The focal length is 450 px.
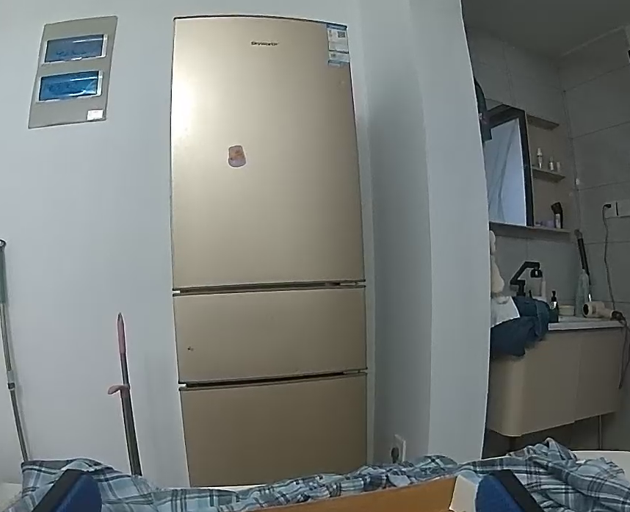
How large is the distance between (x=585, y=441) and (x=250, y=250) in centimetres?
203.6

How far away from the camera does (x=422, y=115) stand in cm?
144.6

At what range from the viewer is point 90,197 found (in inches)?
60.79

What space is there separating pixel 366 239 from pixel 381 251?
89 mm

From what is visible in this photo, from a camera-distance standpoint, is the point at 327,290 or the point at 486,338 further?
the point at 486,338

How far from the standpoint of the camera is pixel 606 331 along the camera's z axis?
158.1 centimetres

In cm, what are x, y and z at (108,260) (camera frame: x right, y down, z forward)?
(-75.6, -0.6, 154.5)

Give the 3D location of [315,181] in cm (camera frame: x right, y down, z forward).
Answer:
(0.2, -20.9, 124.6)

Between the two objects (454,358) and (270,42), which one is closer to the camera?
(270,42)

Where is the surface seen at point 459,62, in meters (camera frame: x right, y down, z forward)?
(0.527, -0.729, 1.503)

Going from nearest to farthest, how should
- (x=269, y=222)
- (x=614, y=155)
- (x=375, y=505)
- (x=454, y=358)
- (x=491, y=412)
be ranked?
(x=375, y=505)
(x=269, y=222)
(x=454, y=358)
(x=491, y=412)
(x=614, y=155)

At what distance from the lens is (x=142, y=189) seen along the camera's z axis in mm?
1597

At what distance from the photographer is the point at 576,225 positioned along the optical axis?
2139mm

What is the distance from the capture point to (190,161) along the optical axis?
3.808 feet

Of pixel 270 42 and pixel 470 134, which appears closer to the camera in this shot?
pixel 270 42

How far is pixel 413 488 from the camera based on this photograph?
1.260 feet

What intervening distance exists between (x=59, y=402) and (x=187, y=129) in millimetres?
1117

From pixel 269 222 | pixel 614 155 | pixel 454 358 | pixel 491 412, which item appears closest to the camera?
pixel 269 222

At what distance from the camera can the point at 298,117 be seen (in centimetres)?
124.7

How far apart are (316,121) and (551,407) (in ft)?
4.366

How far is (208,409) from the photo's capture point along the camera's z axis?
1.119m

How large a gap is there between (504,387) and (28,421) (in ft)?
5.976

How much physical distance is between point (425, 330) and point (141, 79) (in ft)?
4.702
